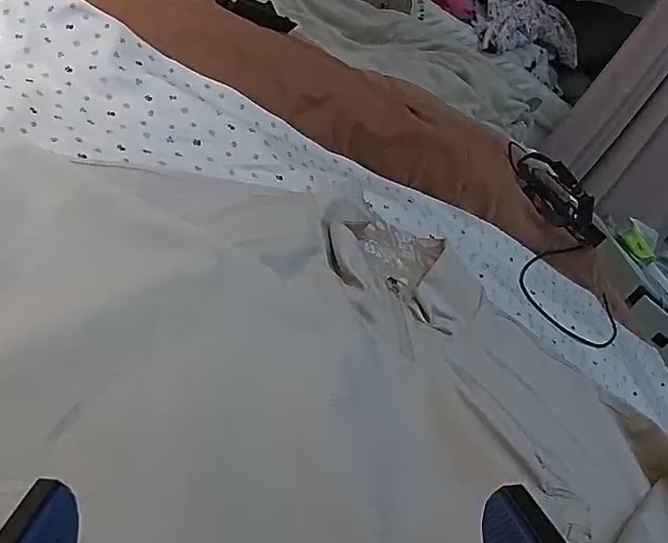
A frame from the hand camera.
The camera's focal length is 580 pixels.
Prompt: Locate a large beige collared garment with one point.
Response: (204, 392)

